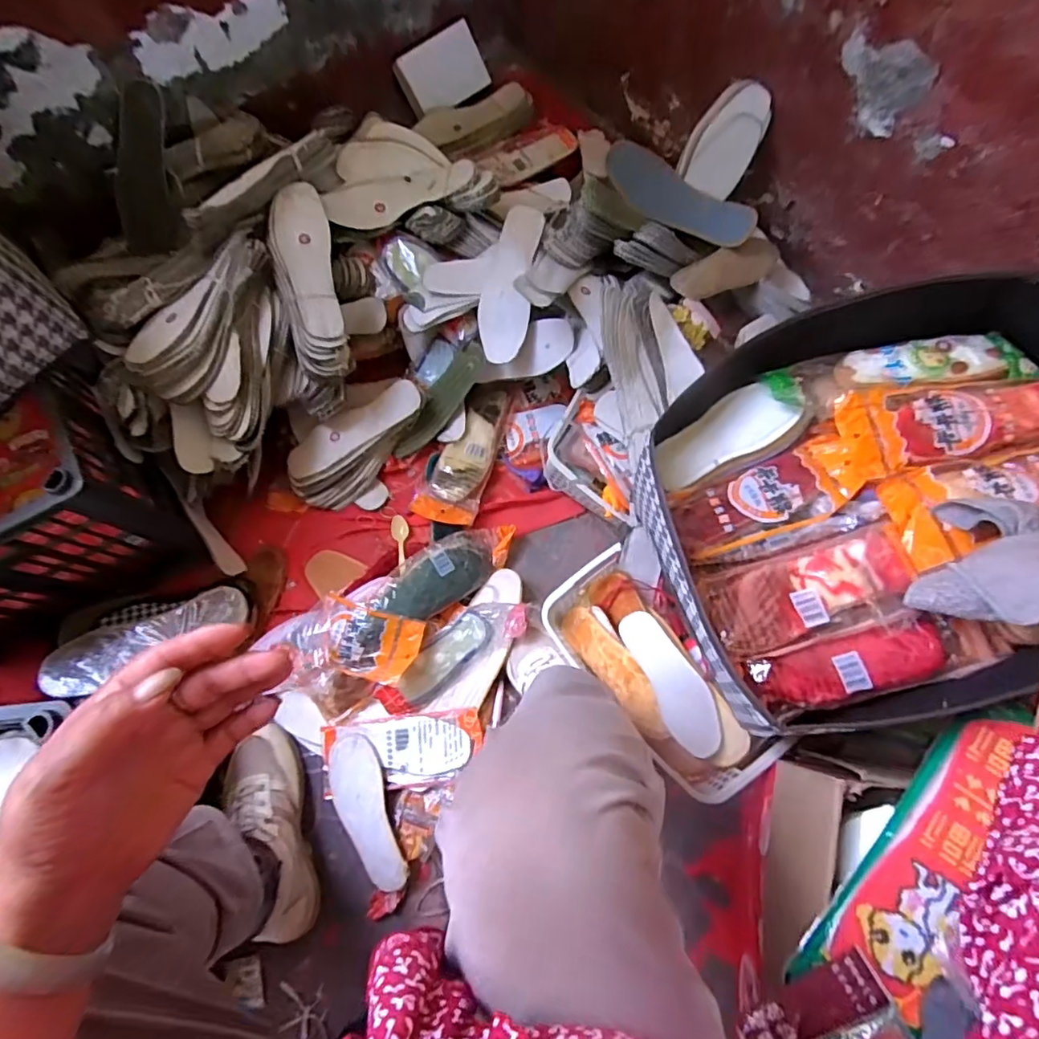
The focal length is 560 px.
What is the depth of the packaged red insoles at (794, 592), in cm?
50.8
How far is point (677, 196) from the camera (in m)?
0.80
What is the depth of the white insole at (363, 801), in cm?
69.3
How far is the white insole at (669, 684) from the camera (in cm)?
66.3
